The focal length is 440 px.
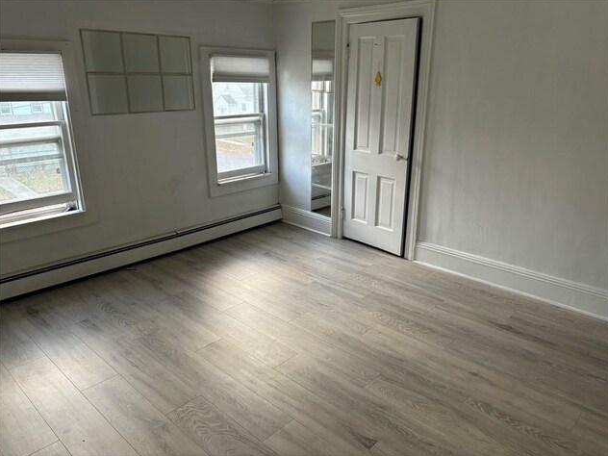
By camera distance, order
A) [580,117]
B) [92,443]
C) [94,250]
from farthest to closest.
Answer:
[94,250] → [580,117] → [92,443]

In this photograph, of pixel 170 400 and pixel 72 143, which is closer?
pixel 170 400

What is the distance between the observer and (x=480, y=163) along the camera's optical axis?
3436 millimetres

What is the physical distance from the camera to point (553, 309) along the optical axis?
3206mm

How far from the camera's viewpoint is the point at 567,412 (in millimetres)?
2237

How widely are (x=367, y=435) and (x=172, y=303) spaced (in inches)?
72.0

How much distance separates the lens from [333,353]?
106 inches

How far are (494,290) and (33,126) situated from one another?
3.72 meters

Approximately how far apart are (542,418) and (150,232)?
131 inches

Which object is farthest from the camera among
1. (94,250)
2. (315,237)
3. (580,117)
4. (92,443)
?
(315,237)

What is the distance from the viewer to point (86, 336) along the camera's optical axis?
2877mm

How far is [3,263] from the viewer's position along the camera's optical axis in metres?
3.25

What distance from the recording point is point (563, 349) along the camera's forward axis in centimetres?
274

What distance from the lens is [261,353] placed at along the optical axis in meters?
2.70

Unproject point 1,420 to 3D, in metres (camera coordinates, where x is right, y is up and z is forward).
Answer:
(-1.49, -0.95, 2.16)

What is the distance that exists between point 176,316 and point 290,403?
1.22 meters

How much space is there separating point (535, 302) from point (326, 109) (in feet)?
8.40

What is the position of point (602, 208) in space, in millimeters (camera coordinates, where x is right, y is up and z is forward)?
(2004, 132, 2939)

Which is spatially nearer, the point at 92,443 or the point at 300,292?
the point at 92,443

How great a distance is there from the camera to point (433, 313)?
10.4ft

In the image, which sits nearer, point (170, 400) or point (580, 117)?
point (170, 400)

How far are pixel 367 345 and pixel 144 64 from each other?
9.42 feet

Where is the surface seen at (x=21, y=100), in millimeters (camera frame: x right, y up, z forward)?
(-1954, 882, 3029)
